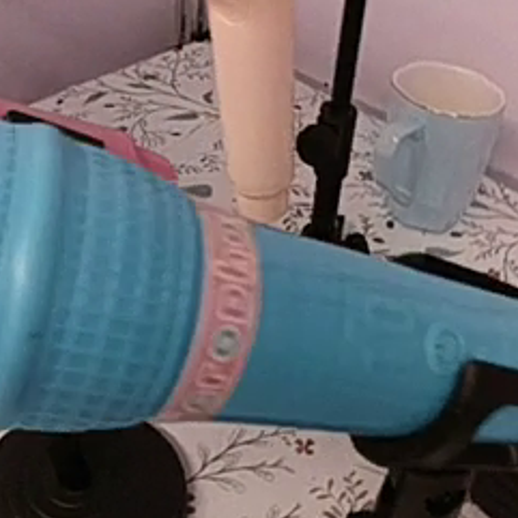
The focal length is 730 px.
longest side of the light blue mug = 12.5 cm.
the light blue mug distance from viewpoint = 49.4 cm.
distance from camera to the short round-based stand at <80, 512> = 33.8 cm.
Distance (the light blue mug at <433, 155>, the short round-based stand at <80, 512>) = 32.4 cm.
